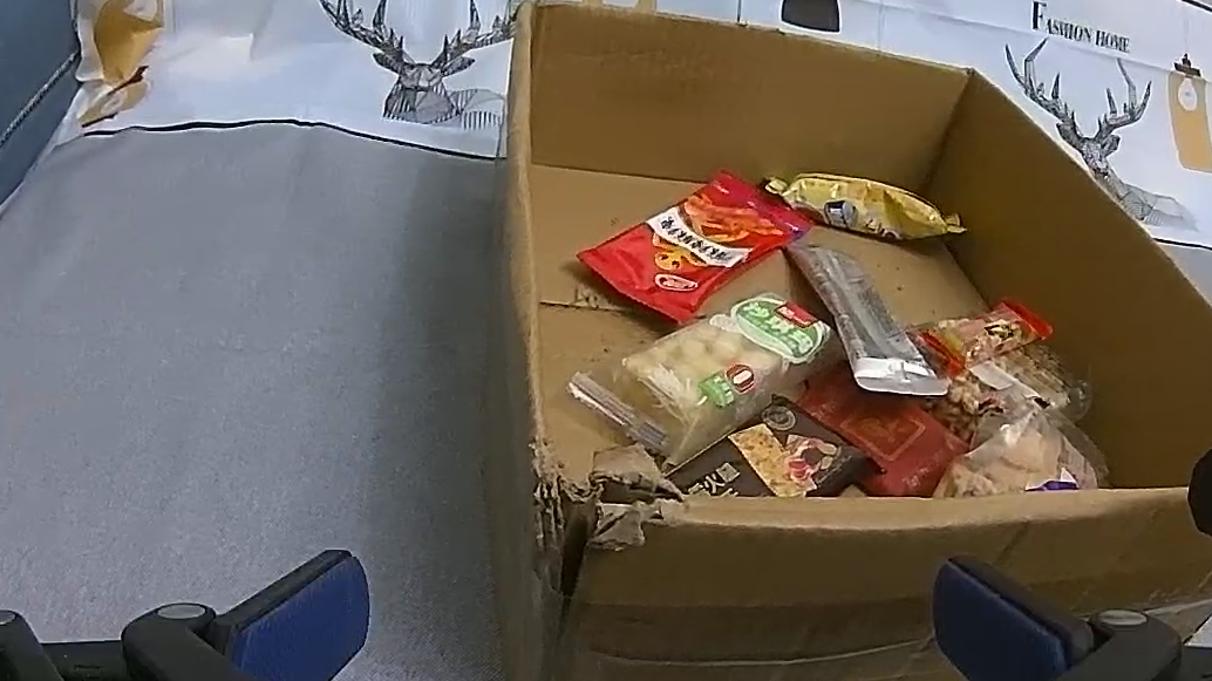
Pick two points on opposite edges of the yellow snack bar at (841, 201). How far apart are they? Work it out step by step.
Physical span ~ 11.6 cm
Edges: (767, 187), (961, 225)
Span in the image = sqrt((961 - 767)**2 + (225 - 187)**2) = 198 px
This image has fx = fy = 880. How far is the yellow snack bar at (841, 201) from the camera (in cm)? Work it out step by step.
Depth = focal length * physical span / span in the image = 880 * 11.6 / 198 = 51.6 cm
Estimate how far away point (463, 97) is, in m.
0.592
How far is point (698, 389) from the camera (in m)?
0.328
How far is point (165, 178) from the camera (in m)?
0.453
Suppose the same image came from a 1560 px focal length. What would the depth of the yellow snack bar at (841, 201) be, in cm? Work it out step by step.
Depth = focal length * physical span / span in the image = 1560 * 11.6 / 198 = 91.4 cm
